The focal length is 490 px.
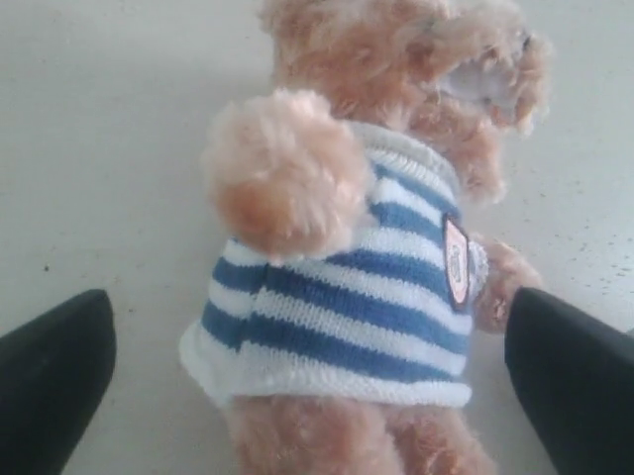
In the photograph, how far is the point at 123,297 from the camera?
0.233 metres

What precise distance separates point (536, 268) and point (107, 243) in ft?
0.813

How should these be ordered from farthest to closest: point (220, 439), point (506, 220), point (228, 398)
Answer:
point (506, 220), point (220, 439), point (228, 398)

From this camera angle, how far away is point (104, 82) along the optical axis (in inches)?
10.58

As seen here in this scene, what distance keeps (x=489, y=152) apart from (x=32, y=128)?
223 millimetres

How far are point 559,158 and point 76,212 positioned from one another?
0.988ft

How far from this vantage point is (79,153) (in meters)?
0.252

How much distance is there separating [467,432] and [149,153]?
0.201 metres

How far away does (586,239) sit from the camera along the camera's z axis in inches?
12.60

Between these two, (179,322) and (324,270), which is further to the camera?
(179,322)

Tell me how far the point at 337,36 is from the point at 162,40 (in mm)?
132

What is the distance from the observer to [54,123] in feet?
0.833

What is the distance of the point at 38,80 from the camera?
25.9 centimetres

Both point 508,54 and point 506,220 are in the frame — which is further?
point 506,220

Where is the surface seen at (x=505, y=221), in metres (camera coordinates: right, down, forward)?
(0.121, 0.004, 0.310)

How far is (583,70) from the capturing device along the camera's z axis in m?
0.370

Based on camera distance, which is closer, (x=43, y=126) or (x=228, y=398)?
(x=228, y=398)

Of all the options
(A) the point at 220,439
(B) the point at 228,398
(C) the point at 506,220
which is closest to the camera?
(B) the point at 228,398

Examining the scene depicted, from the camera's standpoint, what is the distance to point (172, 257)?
246 millimetres

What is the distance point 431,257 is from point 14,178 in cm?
20.1

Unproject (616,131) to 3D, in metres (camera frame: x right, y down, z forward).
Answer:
(0.219, -0.061, 0.358)

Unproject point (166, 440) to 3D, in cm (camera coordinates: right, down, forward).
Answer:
(-6.6, 10.0, 21.8)

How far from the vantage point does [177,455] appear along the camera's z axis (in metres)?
0.217
